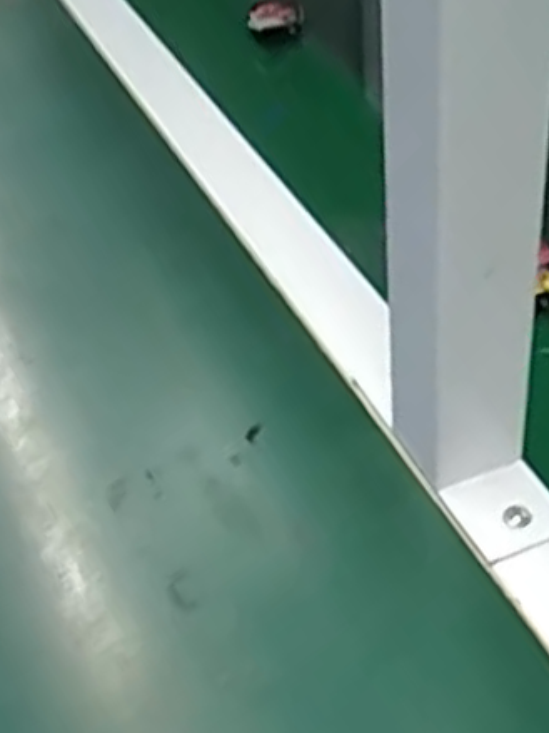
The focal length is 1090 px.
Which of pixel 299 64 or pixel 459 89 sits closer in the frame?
pixel 459 89

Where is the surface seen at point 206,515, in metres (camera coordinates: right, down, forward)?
(-0.026, 0.058, 0.429)

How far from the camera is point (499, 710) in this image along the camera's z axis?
1.412 feet

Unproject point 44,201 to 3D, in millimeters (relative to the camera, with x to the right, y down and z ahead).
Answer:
(-128, -92, 624)

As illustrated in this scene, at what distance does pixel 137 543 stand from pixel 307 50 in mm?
455

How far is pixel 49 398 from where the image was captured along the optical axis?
1.594 ft

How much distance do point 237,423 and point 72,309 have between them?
0.126 m

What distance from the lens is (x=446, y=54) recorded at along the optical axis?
306mm

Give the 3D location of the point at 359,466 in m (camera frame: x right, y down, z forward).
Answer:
(0.034, 0.040, 0.437)

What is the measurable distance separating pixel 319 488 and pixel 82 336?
153 millimetres

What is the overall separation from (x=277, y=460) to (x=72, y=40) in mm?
422

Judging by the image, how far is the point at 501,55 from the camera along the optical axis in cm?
31.1

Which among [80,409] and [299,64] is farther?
[299,64]

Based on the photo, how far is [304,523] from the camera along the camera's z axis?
42.6cm

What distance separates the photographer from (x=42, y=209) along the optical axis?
61.6cm

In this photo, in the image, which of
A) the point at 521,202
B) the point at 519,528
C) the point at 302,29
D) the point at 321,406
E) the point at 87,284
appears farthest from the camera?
the point at 302,29

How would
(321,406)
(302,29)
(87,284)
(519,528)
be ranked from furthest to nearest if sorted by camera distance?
(302,29) → (87,284) → (321,406) → (519,528)

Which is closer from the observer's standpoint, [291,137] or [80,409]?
[80,409]

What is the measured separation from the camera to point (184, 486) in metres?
0.442

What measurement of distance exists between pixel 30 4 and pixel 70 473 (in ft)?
1.452

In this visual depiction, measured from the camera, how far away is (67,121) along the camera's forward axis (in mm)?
697

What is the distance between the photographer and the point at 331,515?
42.6cm

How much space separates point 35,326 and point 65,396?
0.053 m
